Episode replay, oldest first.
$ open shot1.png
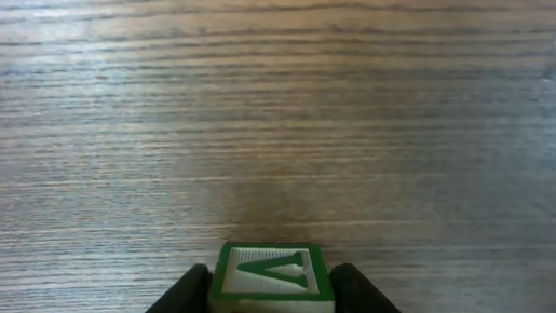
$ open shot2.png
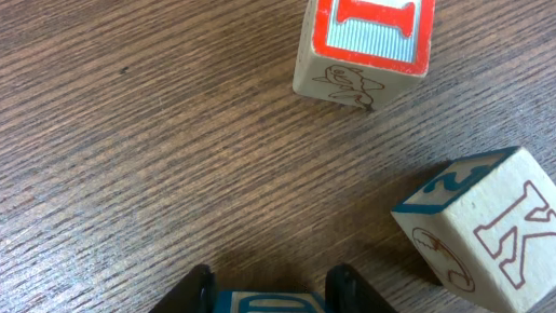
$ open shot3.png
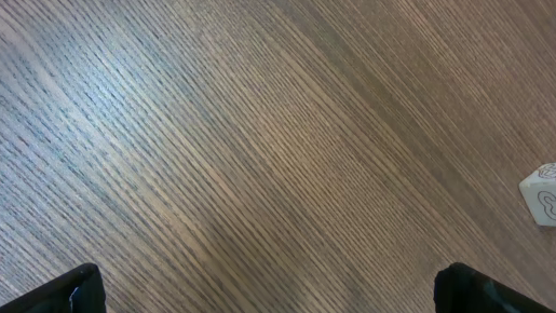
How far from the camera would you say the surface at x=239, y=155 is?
I'd estimate 6.7 inches.
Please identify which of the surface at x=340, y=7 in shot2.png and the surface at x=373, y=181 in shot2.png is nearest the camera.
I'd say the surface at x=340, y=7 in shot2.png.
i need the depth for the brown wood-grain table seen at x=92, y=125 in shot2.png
It's about 4.3 inches away.
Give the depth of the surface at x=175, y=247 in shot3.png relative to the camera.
It's 6.1 inches away.
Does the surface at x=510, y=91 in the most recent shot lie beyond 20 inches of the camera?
No.
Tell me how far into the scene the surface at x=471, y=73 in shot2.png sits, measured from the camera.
4.9 inches, roughly.
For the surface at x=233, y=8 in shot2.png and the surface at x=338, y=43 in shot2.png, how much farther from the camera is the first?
1.3 inches, approximately.
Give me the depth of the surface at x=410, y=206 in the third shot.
That's 7.7 inches.
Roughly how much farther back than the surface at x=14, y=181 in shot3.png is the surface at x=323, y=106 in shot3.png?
The gap is 1.9 inches.
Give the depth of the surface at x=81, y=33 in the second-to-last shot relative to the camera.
The depth is 4.4 inches.
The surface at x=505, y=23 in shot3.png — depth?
Estimated at 9.5 inches.
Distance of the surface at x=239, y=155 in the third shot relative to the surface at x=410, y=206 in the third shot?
4.0 inches
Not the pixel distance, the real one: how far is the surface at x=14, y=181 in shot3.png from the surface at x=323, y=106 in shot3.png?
Approximately 5.7 inches.
